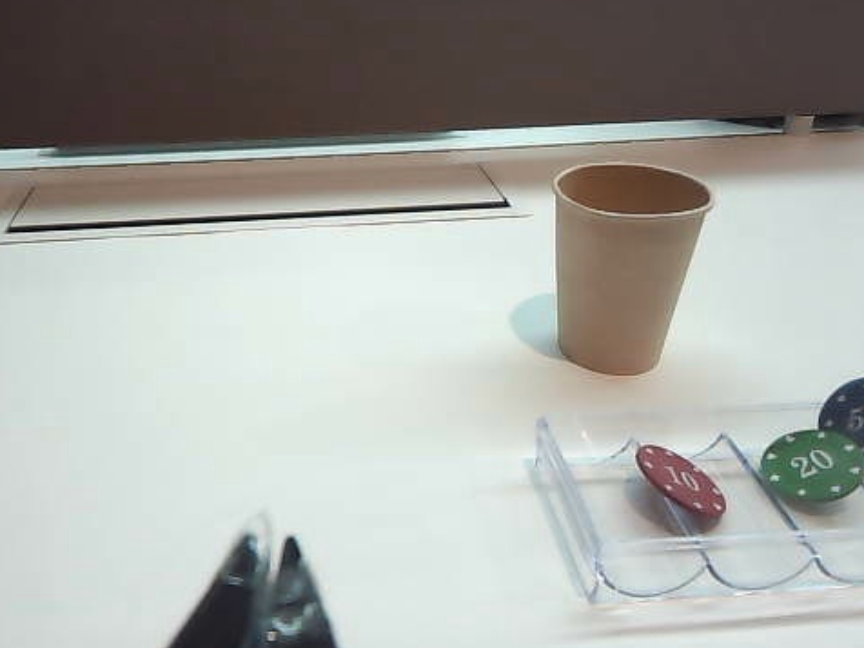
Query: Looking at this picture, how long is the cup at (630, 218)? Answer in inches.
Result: About 4.3 in, I think.
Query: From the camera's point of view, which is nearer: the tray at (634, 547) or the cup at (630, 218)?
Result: Going with the tray.
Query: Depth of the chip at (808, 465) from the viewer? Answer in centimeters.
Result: Its depth is about 33.8 cm.
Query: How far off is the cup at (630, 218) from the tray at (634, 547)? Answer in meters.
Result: Roughly 0.142 m.
